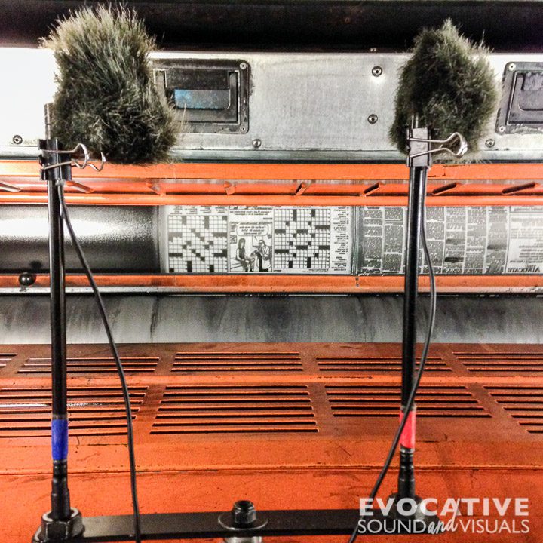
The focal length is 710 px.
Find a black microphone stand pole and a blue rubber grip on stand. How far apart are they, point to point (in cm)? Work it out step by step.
Black microphone stand pole: at (59, 491), depth ~ 35.4 cm
Blue rubber grip on stand: at (59, 439), depth ~ 35.6 cm
Offset across the image ~ 2.6 cm
Depth offset = 35.6 - 35.4 = 0.2 cm
Distance = sqrt(offset across the image**2 + depth offset**2) = sqrt(2.6**2 + 0.2**2) = 2.6 cm
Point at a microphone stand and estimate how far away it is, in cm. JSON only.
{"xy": [412, 299], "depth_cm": 37.5}
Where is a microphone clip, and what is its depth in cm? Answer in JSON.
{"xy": [428, 148], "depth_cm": 36.2}
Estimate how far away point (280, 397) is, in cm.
50.7
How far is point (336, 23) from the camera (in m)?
0.54
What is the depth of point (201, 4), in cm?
50.3
